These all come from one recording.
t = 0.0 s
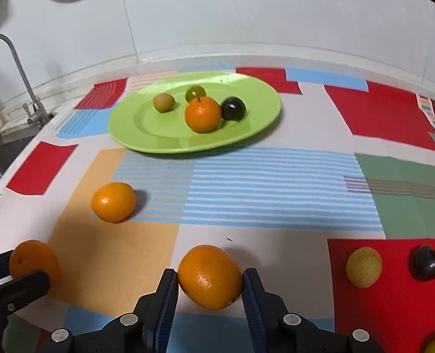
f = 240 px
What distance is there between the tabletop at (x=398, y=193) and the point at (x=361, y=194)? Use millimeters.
about 48mm
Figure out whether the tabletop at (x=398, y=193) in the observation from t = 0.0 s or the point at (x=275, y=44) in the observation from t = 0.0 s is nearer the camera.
the tabletop at (x=398, y=193) in the observation from t = 0.0 s
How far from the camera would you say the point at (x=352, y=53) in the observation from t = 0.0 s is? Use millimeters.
about 343mm
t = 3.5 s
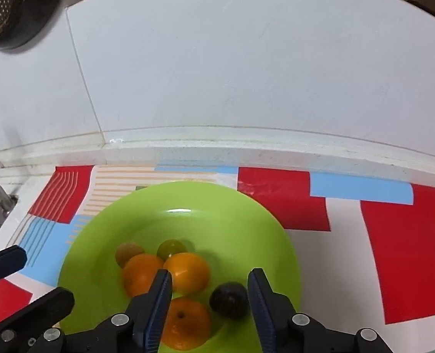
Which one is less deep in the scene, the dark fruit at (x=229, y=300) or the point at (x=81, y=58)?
the dark fruit at (x=229, y=300)
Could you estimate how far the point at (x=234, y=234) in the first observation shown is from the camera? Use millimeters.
about 166mm
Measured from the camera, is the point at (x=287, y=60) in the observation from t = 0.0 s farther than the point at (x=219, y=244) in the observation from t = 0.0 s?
yep
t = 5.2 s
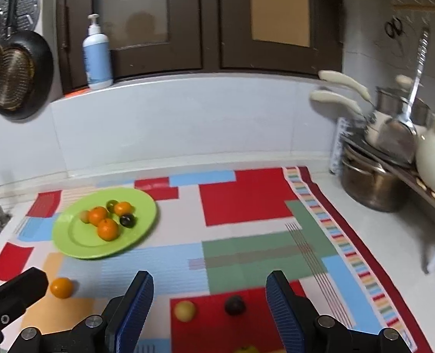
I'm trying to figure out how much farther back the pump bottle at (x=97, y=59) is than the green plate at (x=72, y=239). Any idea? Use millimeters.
about 59mm
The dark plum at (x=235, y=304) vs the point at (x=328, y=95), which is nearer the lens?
the dark plum at (x=235, y=304)
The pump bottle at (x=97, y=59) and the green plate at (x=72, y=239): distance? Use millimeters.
about 383mm
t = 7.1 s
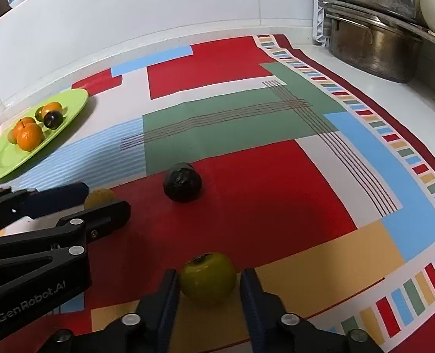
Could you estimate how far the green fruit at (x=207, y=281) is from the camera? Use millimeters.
about 102mm
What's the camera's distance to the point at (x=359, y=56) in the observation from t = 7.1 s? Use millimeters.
about 332mm
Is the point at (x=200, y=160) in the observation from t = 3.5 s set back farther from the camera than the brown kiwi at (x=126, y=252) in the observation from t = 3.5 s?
yep
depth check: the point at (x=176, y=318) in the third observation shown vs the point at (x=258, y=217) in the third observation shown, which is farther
the point at (x=258, y=217) in the third observation shown
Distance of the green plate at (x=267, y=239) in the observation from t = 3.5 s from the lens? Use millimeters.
about 202mm
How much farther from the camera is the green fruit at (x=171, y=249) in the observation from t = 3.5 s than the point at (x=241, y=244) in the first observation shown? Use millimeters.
26mm
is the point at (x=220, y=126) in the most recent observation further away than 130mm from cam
yep
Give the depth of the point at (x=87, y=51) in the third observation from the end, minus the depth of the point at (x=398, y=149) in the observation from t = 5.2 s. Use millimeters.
-159mm
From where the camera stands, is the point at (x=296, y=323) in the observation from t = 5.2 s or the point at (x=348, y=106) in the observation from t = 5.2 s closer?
the point at (x=296, y=323) in the observation from t = 5.2 s
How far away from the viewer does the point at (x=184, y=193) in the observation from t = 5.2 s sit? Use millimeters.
about 522mm
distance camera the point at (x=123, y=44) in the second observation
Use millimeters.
about 216mm
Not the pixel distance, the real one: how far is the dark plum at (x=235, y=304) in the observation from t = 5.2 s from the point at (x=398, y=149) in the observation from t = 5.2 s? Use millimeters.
about 432mm
